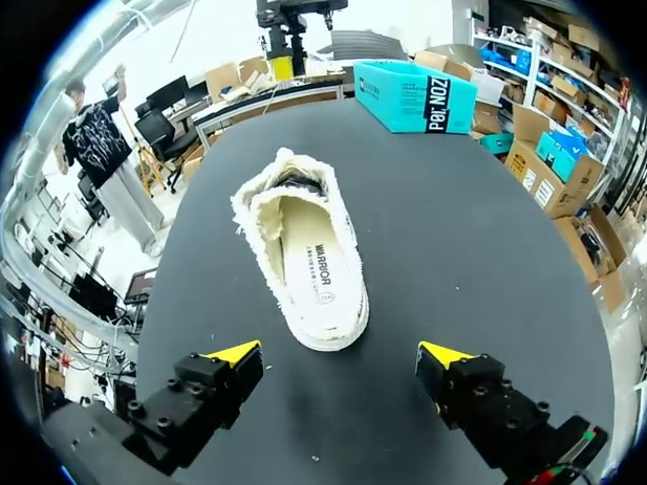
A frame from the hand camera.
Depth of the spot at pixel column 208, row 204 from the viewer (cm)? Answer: ~35.9 cm.
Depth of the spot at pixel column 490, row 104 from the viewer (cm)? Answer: ~116.4 cm.
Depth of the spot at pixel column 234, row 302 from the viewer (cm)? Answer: ~22.8 cm.
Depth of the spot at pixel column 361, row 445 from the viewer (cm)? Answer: ~12.2 cm.
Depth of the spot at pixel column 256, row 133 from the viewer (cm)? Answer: ~54.4 cm.
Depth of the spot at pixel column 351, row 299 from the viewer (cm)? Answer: ~17.6 cm.
